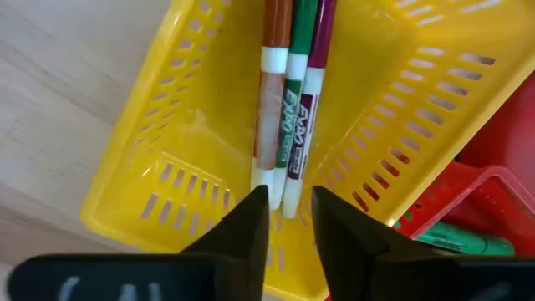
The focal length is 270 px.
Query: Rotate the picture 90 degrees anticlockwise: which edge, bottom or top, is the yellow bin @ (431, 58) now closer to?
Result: top
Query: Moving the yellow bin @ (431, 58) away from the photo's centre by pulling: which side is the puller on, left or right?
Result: right
